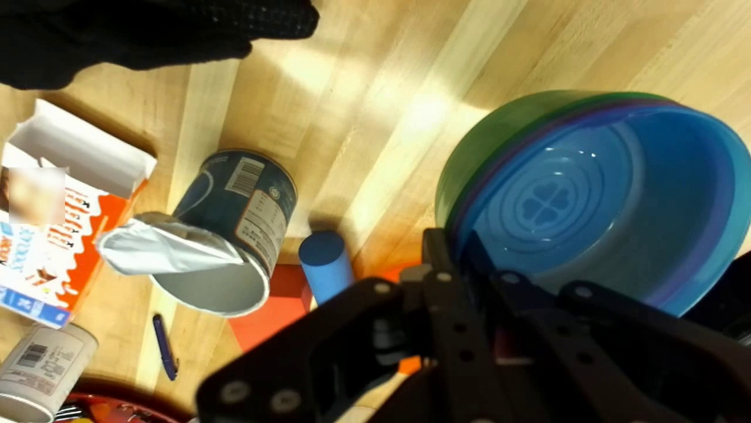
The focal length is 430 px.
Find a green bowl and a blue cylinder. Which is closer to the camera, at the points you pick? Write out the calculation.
Green bowl: at (499, 131), depth ~ 15.9 cm
Blue cylinder: at (326, 264), depth ~ 33.0 cm
Compare the depths: 15.9 < 33.0
Closer: green bowl
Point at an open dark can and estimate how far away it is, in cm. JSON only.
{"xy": [247, 206], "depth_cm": 27.4}
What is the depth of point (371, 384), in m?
0.115
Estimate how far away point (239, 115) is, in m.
0.293
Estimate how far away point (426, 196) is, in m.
0.324
